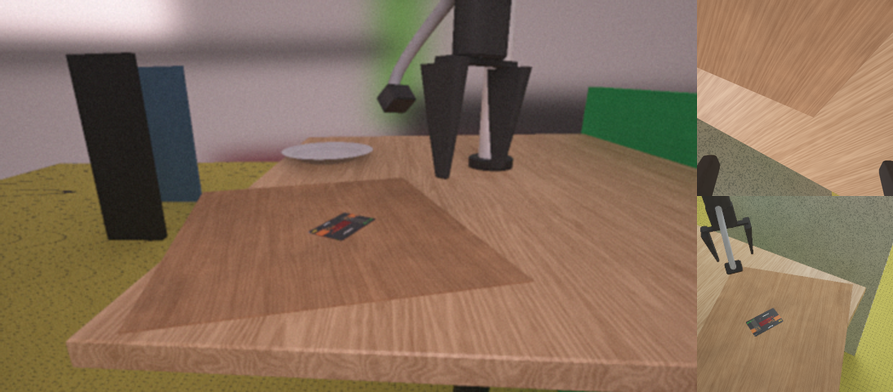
> Is the point at (818, 121) set back farther from the camera than the point at (887, 0)? Write 1 for yes and 0 for no.
1
> For this photo, is the point at (751, 41) or the point at (807, 145) closer to the camera?
The point at (751, 41).
> What's the distance from my viewpoint to the point at (820, 138)?
~26 centimeters.
> Check whether the point at (730, 123) lies at a greater depth than the point at (845, 34). Write 1 for yes and 0 for no.
1
> The point at (845, 34) to the point at (820, 138), how far?
~14 centimeters.
